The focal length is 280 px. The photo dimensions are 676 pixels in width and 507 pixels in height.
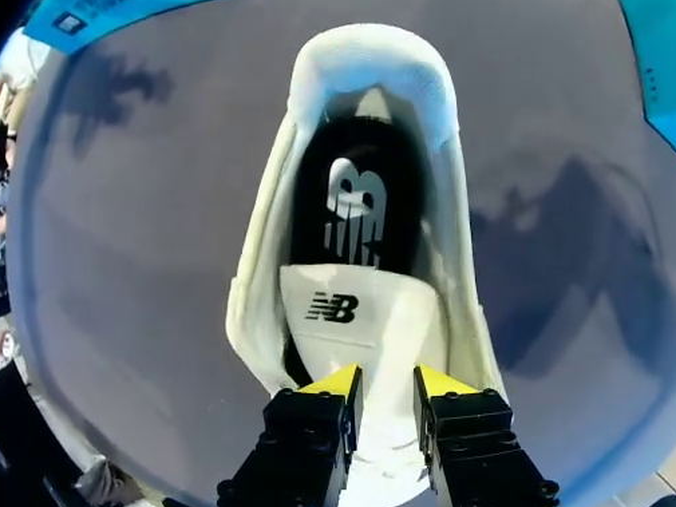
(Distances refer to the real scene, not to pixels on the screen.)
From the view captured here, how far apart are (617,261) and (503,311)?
0.13 metres

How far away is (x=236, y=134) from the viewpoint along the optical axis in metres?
0.18

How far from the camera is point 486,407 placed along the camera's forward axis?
0.07 meters

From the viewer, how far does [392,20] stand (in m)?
0.15

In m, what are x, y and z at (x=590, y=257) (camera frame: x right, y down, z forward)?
(0.201, 0.002, 0.159)

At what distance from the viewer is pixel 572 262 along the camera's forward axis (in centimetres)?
16.2

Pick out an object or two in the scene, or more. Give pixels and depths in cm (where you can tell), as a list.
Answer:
- insole [351,194]
- tongue [344,321]: 10.0 cm

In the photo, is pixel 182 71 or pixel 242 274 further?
pixel 182 71

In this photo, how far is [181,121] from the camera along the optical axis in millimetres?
180

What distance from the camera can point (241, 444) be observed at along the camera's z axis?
0.21 m

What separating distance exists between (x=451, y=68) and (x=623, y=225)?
0.20m

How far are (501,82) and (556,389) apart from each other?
0.877ft

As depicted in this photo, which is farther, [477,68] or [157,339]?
[157,339]

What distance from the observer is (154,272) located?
7.75 inches

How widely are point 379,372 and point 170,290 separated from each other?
0.594ft

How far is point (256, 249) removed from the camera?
0.10 meters

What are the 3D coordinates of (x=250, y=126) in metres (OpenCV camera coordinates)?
(-0.063, -0.087, 0.175)

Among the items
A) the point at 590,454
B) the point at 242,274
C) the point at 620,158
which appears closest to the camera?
the point at 242,274
